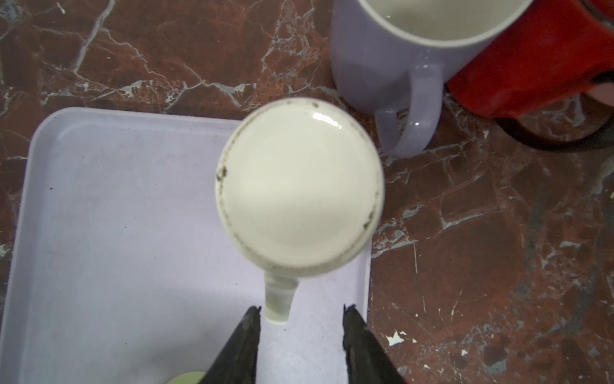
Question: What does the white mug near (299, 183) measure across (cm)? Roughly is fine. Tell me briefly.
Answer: Around 5 cm across.

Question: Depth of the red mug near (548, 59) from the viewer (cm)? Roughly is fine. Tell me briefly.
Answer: Roughly 11 cm.

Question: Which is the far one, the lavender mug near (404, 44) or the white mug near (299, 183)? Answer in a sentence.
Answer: The lavender mug is more distant.

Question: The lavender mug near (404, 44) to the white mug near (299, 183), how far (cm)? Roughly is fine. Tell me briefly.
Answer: roughly 8 cm

